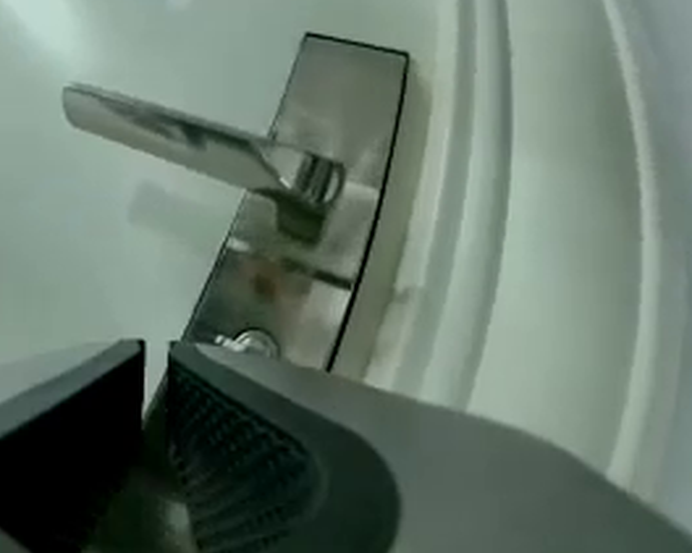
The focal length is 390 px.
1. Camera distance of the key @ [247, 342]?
around 18.7 cm
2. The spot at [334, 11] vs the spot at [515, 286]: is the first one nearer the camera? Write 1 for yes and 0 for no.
0
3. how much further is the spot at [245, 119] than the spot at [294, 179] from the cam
around 7.1 cm
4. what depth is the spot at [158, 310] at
around 19.3 cm
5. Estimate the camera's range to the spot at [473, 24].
around 22.4 cm
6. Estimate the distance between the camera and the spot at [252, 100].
around 22.6 cm
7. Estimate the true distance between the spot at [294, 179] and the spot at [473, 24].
around 16.7 cm
